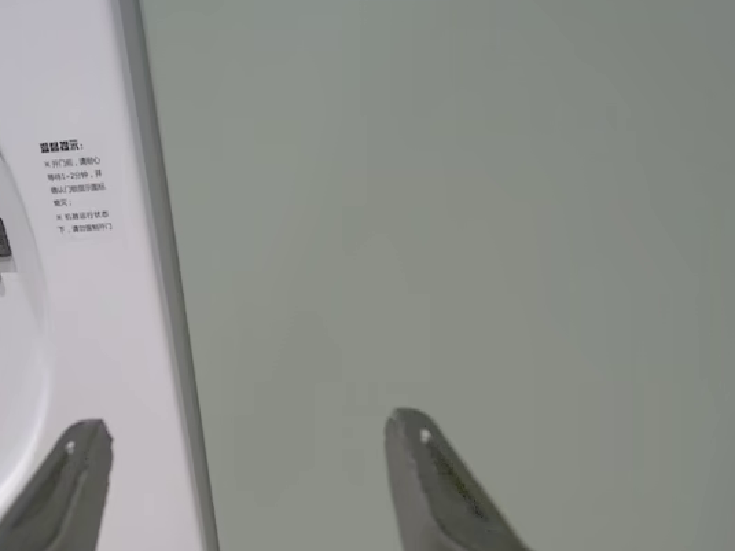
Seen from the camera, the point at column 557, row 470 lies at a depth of 40 cm.
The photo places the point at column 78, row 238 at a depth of 33 cm.
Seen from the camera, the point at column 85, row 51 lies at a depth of 30 cm.
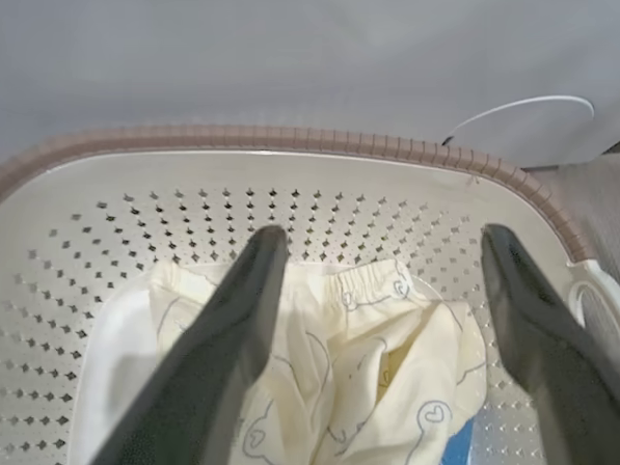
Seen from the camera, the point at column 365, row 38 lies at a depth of 21 cm.
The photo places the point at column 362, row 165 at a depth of 26 cm.
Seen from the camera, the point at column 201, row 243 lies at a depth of 34 cm.
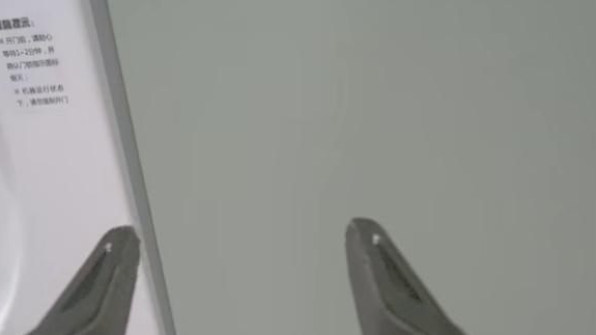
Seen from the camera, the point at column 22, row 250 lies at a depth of 31 cm.
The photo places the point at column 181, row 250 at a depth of 31 cm.
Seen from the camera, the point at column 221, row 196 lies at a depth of 29 cm.
